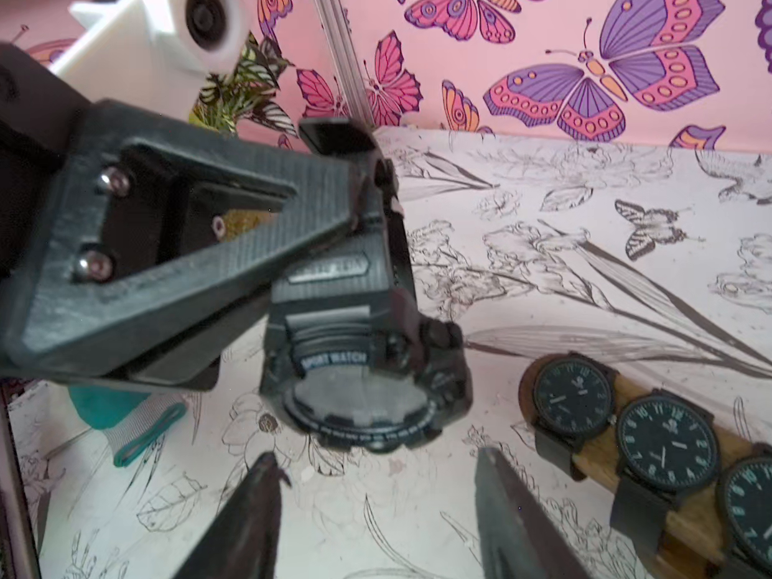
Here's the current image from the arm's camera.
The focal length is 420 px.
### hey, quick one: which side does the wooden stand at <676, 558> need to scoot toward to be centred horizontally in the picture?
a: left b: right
a

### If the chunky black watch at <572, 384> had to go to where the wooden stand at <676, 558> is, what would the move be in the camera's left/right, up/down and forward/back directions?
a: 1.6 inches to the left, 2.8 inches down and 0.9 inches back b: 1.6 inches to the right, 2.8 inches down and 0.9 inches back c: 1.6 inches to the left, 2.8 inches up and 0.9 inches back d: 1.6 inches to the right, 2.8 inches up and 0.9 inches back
b

